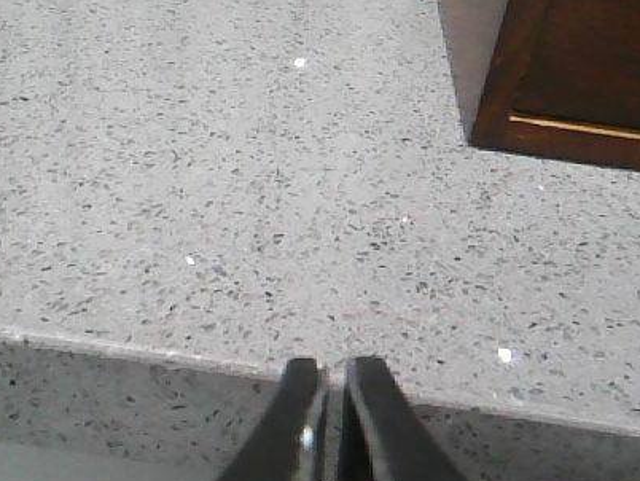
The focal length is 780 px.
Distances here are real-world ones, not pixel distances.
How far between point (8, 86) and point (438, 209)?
153mm

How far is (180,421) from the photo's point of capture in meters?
0.20

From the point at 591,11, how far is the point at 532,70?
1.04 inches

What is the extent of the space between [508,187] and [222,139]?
0.323 feet

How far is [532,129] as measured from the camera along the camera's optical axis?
0.27 m

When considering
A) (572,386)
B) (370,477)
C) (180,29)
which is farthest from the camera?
(180,29)

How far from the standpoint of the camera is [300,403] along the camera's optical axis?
98mm

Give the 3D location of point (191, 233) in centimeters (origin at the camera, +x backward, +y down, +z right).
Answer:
(-22.5, -0.2, -3.7)

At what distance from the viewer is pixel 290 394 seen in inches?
3.94

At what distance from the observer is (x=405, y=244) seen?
0.767 ft

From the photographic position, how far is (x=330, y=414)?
9.5cm

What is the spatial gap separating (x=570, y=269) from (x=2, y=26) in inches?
9.09

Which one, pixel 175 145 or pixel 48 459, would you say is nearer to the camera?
pixel 48 459

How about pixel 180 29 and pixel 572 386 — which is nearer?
pixel 572 386

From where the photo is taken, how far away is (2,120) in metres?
0.26

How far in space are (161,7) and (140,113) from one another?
9.2cm

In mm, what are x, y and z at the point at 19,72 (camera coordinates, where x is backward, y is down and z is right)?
(-281, -60, -107)

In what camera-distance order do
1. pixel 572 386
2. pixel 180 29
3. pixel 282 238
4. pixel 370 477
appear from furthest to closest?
pixel 180 29
pixel 282 238
pixel 572 386
pixel 370 477

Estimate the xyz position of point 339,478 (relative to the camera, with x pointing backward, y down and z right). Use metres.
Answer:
(-0.109, 0.032, 0.003)

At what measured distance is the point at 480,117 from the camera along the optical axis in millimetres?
272

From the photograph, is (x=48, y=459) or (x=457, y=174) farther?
(x=457, y=174)

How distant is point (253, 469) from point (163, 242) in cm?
14.4

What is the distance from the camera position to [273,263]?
220mm
